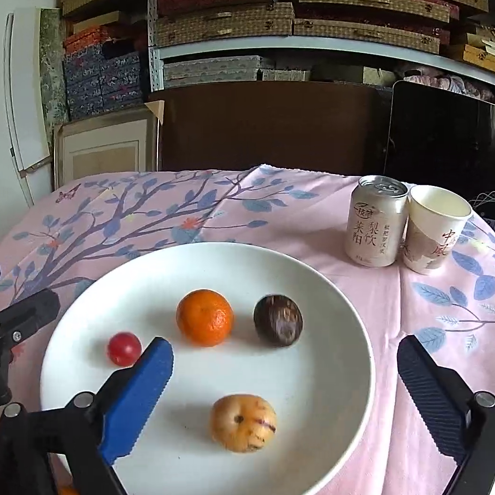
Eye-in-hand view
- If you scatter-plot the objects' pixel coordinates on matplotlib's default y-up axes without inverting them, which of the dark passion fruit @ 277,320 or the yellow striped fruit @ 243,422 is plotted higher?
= the yellow striped fruit
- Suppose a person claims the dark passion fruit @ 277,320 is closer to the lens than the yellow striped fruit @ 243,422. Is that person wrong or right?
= wrong
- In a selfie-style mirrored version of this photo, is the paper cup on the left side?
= yes
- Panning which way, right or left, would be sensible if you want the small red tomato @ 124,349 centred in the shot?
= left
